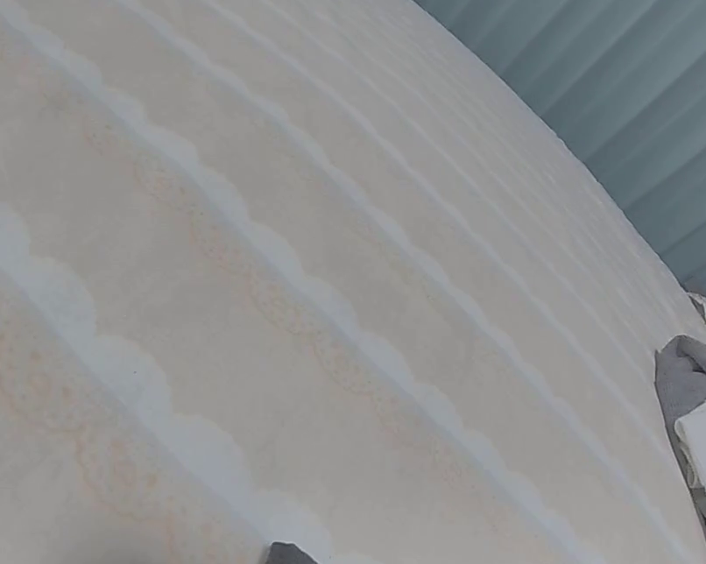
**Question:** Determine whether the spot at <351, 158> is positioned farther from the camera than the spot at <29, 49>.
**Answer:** yep

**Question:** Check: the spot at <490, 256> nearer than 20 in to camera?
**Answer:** yep

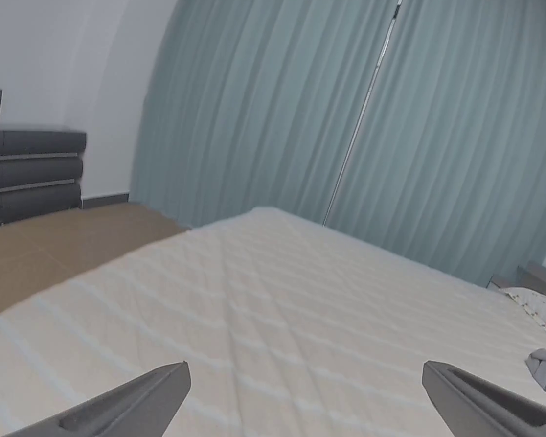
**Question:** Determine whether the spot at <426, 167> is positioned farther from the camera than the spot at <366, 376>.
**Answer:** yep

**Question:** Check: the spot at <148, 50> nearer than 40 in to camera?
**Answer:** nope

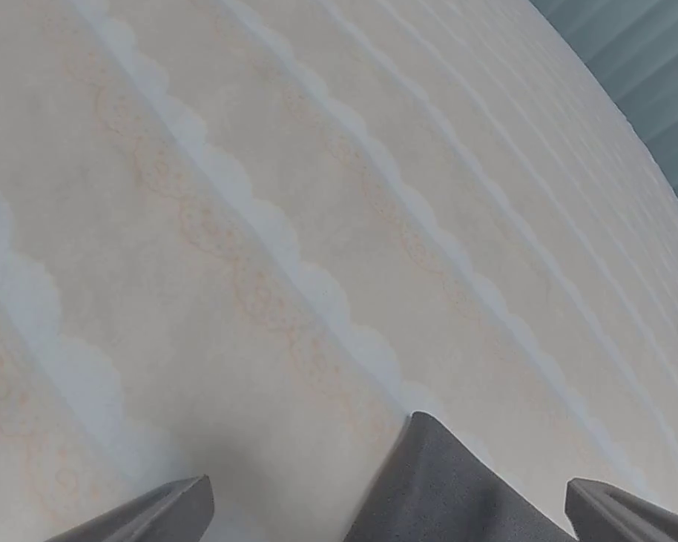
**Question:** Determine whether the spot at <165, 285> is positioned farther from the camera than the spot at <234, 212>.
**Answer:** nope

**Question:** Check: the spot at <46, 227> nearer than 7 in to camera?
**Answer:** yep

